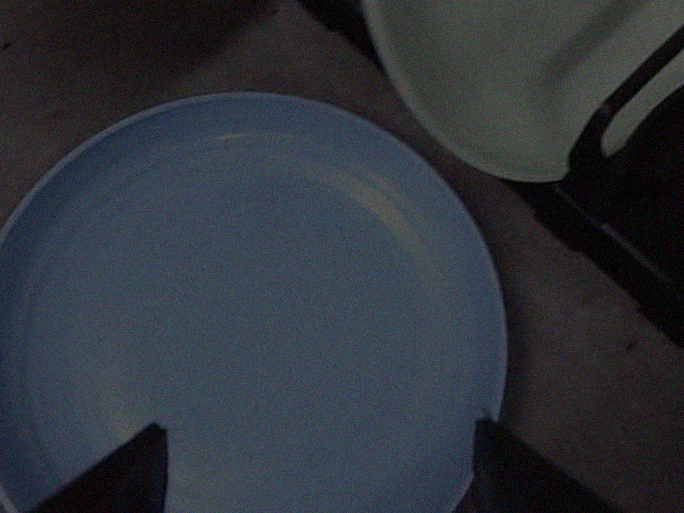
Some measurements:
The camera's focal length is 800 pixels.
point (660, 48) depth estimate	29.2cm
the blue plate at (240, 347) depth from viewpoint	31.6cm
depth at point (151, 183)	33.0cm
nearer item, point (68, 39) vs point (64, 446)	point (64, 446)
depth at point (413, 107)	27.3cm
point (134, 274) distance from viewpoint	32.2cm
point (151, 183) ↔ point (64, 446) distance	11.0cm
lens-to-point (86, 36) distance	36.4cm
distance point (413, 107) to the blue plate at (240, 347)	11.6cm
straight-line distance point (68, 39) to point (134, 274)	12.1cm
